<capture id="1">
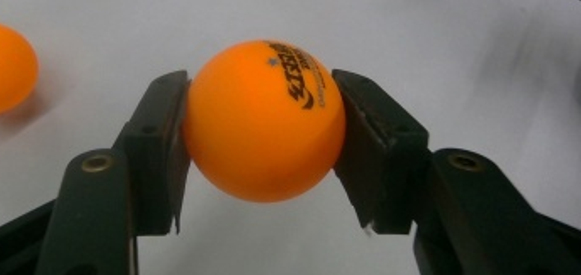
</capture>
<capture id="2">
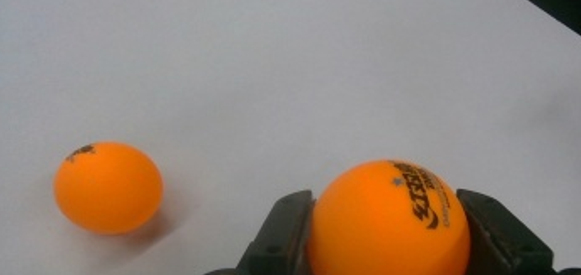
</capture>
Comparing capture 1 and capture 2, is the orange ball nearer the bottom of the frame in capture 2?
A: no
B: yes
B: yes
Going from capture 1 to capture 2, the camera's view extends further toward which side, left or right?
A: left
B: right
A: left
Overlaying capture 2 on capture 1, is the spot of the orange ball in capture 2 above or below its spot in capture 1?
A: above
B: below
B: below
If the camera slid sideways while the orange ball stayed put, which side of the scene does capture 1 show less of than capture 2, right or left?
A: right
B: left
B: left
